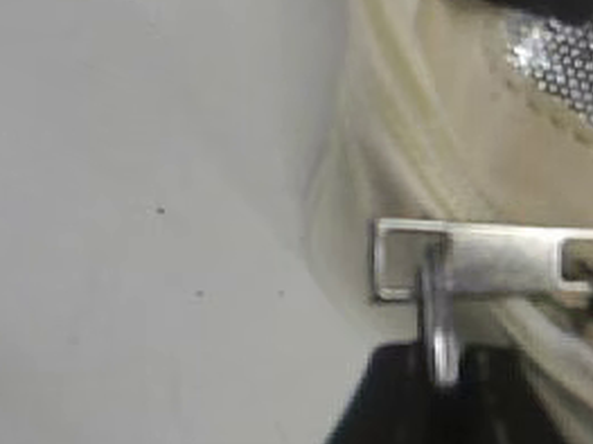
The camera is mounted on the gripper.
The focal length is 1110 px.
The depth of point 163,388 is 25.0 centimetres.
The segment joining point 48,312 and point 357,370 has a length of 6.9 centimetres.
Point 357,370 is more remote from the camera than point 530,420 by 15.3 centimetres.
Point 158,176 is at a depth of 25.8 centimetres.
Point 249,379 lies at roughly 25.1 centimetres from the camera.
